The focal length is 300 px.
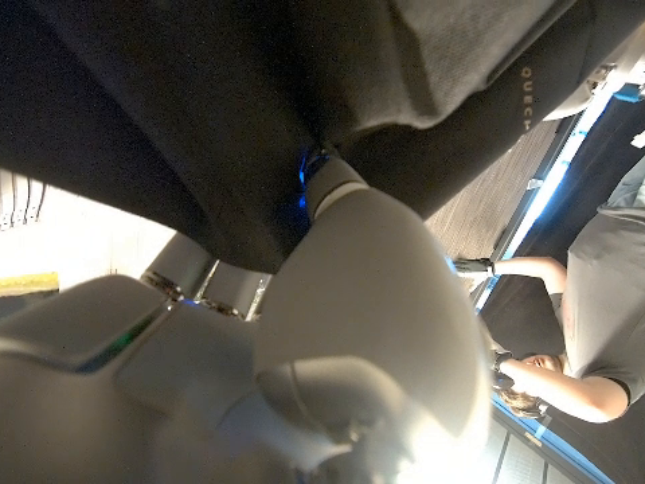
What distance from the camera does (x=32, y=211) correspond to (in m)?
0.371

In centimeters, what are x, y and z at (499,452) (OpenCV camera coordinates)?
(105.6, 116.6, 180.7)

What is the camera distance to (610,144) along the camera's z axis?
1.672 meters

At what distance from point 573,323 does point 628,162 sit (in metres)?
0.939

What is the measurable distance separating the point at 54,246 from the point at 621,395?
165.7 cm

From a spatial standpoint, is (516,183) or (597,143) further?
(516,183)

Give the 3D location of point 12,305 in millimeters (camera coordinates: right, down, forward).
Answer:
(-494, 94, 452)

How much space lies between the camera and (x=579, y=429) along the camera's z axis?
1.747 metres

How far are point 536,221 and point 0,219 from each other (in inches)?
90.94

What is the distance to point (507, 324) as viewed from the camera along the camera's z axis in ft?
6.598

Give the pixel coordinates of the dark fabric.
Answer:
(196, 123)

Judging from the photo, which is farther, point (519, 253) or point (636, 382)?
point (519, 253)

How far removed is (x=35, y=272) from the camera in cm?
46.0

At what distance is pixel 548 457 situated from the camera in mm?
1835

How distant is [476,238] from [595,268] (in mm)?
1026

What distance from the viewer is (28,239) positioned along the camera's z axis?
1.323ft

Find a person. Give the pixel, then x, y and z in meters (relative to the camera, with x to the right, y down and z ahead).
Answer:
[612, 309], at (1.022, 0.223, 1.094)

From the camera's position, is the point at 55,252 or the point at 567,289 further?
the point at 567,289

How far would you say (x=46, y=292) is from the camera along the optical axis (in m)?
0.476
